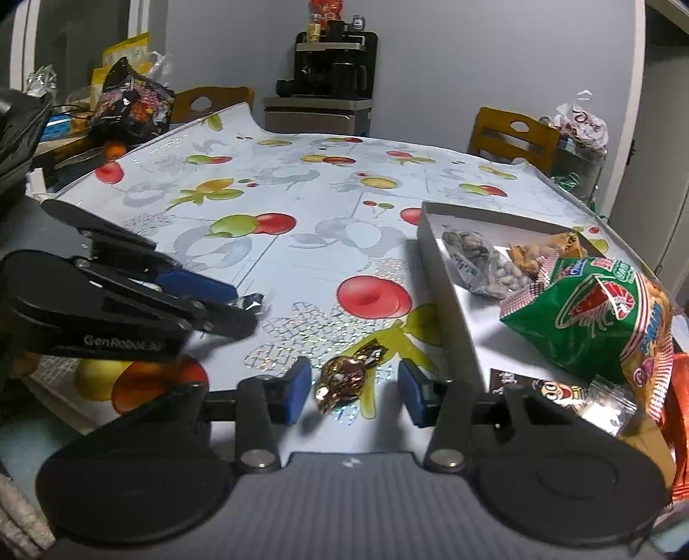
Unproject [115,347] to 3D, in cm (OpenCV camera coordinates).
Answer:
(-8.8, 2.1, 9.4)

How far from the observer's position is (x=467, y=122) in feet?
4.311

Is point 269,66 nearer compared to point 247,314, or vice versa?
point 247,314

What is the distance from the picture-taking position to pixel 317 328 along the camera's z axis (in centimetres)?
20.7

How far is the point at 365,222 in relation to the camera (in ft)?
1.127

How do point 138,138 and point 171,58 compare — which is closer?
point 138,138

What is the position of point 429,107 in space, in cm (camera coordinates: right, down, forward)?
(37.5, -87.3, 132.0)

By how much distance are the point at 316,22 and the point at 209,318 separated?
1.581 m

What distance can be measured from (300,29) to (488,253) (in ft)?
5.395

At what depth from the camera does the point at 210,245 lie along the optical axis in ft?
0.935

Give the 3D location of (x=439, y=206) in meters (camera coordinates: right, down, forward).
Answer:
(0.086, -0.082, 0.297)

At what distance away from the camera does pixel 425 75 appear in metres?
1.230

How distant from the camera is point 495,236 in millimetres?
308

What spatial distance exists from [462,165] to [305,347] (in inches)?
23.07

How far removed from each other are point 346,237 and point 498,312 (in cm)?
16.1

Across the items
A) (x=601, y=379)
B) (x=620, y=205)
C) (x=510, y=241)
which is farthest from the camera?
(x=620, y=205)

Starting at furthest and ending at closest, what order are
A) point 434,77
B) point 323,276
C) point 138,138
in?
point 434,77
point 138,138
point 323,276

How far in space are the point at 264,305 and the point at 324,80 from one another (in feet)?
4.694

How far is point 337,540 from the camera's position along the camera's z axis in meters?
0.037

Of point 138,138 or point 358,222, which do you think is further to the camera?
point 138,138

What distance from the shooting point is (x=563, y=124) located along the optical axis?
100.5 centimetres

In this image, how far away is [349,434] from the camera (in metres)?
0.147

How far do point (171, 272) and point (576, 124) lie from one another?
1.496 meters
